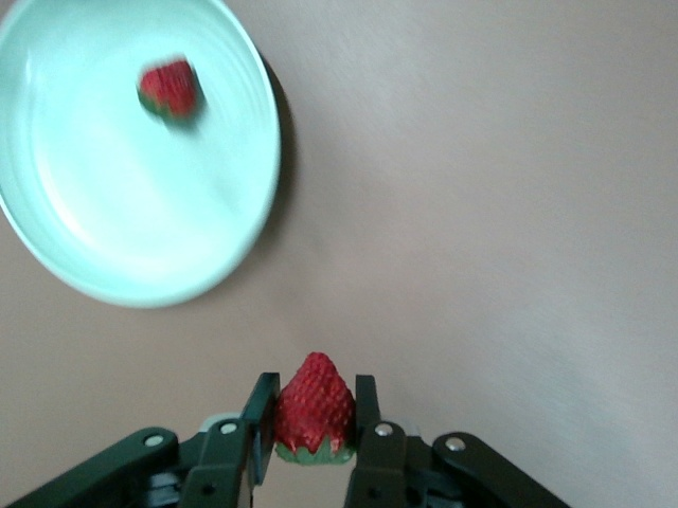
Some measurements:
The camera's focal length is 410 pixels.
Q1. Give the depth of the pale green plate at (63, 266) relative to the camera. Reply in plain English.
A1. Roughly 26.8cm from the viewpoint.

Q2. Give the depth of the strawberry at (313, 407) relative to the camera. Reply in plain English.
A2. Roughly 13.3cm from the viewpoint.

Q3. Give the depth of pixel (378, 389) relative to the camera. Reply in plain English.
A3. Roughly 26.8cm from the viewpoint.

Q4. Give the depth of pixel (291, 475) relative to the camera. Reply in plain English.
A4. Roughly 28.9cm from the viewpoint.

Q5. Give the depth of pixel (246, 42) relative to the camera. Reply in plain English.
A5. Roughly 22.1cm from the viewpoint.

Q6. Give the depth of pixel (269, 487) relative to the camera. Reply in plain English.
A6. Roughly 29.4cm from the viewpoint.

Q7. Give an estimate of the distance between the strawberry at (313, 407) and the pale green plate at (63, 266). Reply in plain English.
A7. approx 22.5cm

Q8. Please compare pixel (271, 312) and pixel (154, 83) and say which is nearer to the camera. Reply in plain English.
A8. The nearer one is pixel (154, 83).

